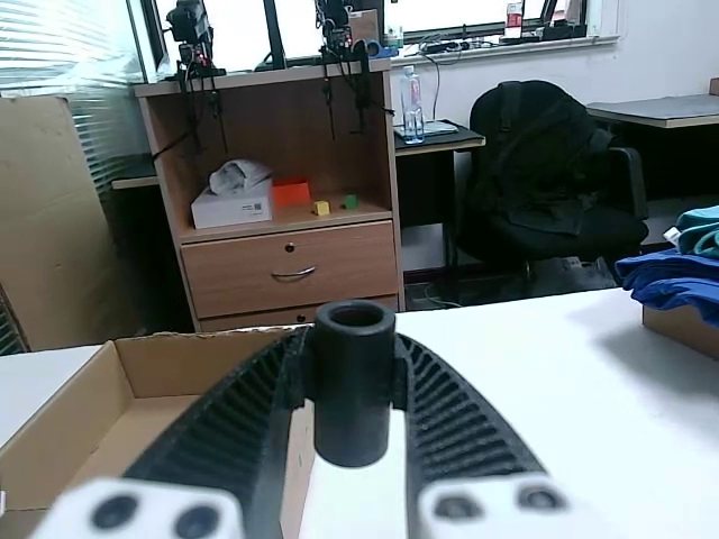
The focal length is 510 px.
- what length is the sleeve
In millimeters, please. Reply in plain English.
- I'd say 42 millimeters.
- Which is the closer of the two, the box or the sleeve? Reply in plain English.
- The sleeve, by the look of it.
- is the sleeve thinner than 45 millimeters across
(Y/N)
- Y.
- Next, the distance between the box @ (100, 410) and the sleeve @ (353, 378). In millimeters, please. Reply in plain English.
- About 266 millimeters apart.
